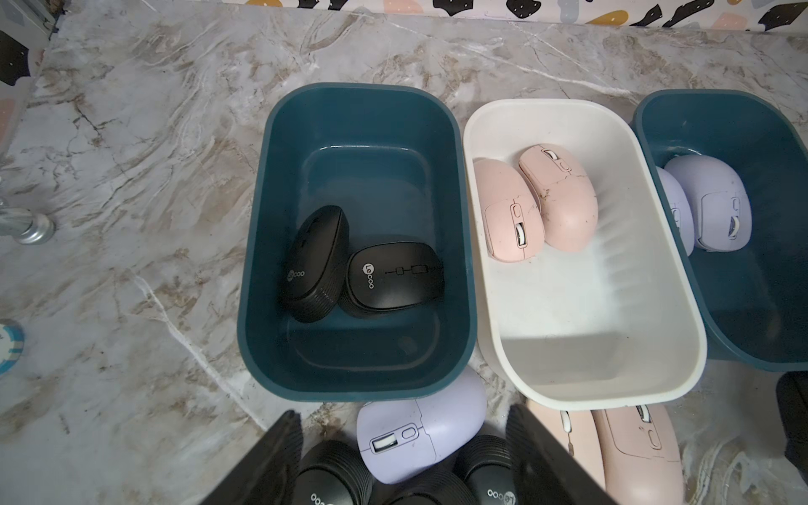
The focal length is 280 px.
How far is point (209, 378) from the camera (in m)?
0.237
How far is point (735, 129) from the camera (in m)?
0.300
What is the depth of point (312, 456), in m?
0.211
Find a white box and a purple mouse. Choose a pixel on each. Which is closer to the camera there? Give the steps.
White box: pixel (655, 350), depth ≈ 23.2 cm
Purple mouse: pixel (442, 415), depth ≈ 20.8 cm
Comparison: 20.8 < 23.2
Closer to the camera: purple mouse
